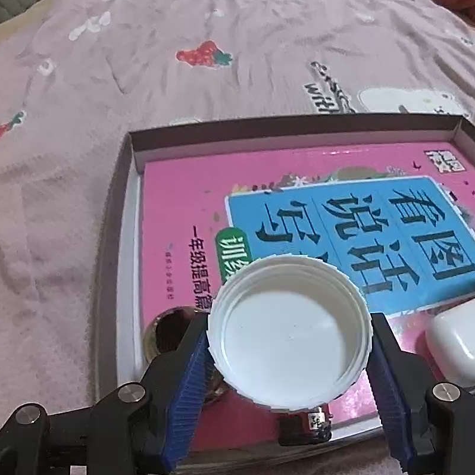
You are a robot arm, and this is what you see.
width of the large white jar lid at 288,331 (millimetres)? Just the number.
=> 50
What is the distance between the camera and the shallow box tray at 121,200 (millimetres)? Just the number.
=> 214
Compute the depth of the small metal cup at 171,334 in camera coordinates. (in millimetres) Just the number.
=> 142
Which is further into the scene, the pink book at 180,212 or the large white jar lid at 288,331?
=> pink book
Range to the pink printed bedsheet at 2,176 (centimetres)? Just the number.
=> 22.9
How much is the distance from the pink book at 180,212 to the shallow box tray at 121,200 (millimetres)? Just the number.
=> 41
